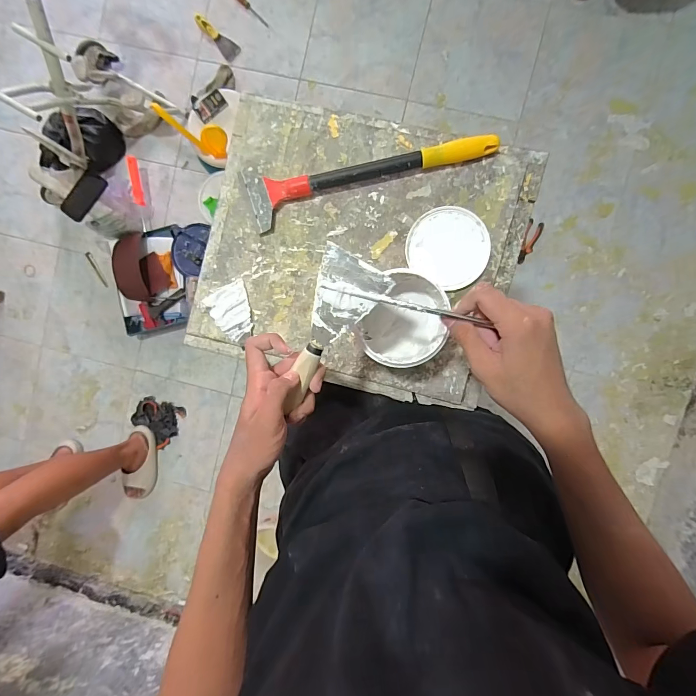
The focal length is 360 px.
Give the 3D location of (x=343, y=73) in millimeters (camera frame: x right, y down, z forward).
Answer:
(-17, -1049, 1381)

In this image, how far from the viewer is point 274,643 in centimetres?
26.3

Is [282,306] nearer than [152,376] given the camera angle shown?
Yes

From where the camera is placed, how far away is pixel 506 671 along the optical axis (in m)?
0.196

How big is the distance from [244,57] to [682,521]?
233.4 centimetres

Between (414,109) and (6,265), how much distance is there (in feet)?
6.060

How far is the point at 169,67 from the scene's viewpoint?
1485 mm

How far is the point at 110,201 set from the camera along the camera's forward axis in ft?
4.450

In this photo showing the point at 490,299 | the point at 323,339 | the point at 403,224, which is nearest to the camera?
the point at 490,299

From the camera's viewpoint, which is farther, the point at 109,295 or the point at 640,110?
the point at 109,295

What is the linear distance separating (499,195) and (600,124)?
1212mm

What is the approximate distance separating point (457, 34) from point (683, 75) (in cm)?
77.9

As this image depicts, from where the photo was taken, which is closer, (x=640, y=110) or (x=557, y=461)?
(x=557, y=461)

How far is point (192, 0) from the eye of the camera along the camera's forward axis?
1485mm

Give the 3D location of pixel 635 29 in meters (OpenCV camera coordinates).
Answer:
(0.990, -1.095, 1.243)

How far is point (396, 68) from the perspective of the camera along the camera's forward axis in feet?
4.418

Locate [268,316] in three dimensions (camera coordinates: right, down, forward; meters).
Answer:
(-0.117, -0.047, 0.535)

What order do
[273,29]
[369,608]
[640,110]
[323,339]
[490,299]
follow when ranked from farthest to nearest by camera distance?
1. [273,29]
2. [640,110]
3. [323,339]
4. [490,299]
5. [369,608]

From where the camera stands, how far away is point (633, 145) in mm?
1283

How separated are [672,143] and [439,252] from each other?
1.372 metres

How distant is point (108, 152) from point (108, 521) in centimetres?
157.3

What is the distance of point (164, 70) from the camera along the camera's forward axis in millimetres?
1486

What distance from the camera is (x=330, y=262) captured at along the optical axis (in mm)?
337
